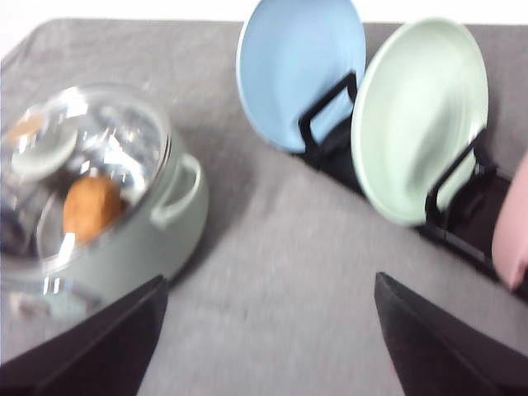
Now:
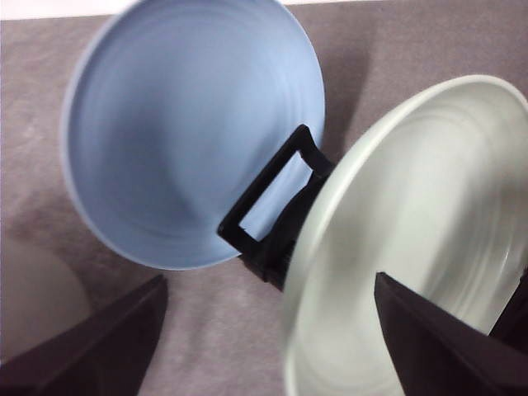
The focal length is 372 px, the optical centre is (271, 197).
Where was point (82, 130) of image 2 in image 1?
[245, 43]
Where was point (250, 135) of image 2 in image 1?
[319, 78]
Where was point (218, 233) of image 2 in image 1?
[299, 122]
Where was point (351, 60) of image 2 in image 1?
hidden
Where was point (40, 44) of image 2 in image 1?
[152, 35]
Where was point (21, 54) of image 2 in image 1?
[138, 41]
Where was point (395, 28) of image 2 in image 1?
hidden
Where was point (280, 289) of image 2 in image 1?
[329, 173]
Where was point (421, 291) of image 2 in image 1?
[417, 149]
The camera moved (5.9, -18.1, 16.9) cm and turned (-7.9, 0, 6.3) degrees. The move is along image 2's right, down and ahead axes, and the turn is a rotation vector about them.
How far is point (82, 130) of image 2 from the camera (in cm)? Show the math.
Same point in image 1: (245, 43)
Lens distortion: small
Corrected for the turn = (245, 43) rotated by (7.9, 0, -6.3) degrees = (222, -17)
Shift in y = -17 - 130 = -147 px
Pixels from centre = -17 - 197 = -214 px
Depth = (focal length * move down - pixels from centre * move ahead) / shift = (372 * (-18.1) - (-214) * 16.9) / (-147) = (-6733.2 - (-3616.6)) / (-147) = -3116.6 / (-147) = 21.2 cm
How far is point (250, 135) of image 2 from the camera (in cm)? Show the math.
Same point in image 1: (319, 78)
Lens distortion: small
Corrected for the turn = (319, 78) rotated by (7.9, 0, -6.3) degrees = (305, 14)
Shift in y = 14 - 135 = -121 px
Pixels from centre = 14 - 197 = -183 px
Depth = (focal length * move down - pixels from centre * move ahead) / shift = (372 * (-18.1) - (-183) * 16.9) / (-121) = (-6733.2 - (-3092.7)) / (-121) = -3640.5 / (-121) = 30.1 cm
